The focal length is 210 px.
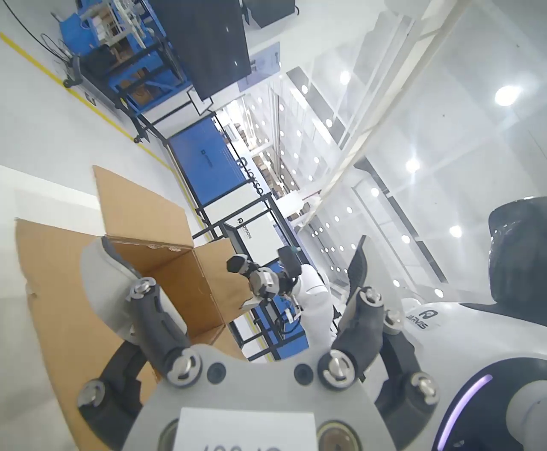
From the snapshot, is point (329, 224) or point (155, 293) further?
point (329, 224)

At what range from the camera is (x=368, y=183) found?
534.4 cm

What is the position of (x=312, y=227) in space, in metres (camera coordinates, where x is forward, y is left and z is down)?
(6.499, -1.602, -0.041)

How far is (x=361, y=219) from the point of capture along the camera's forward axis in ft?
19.309

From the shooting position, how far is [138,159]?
7.911 feet

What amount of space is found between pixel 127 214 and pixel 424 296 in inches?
251.17

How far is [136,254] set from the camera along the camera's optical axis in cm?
39.9

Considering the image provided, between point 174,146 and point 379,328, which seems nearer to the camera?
point 379,328

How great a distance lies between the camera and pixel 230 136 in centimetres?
375.5

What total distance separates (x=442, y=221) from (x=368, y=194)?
1754 millimetres

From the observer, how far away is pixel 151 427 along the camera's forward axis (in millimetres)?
46

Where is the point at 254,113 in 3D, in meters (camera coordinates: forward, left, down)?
(5.245, 0.174, -3.001)

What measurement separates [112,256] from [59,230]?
20.8 centimetres

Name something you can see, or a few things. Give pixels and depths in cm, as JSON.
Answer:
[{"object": "box", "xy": [141, 206], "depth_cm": 39.3}]

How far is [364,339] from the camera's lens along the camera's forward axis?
2.53 inches

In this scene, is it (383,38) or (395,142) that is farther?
(395,142)

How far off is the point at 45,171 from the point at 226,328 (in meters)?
1.480

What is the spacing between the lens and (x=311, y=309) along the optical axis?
55.0cm
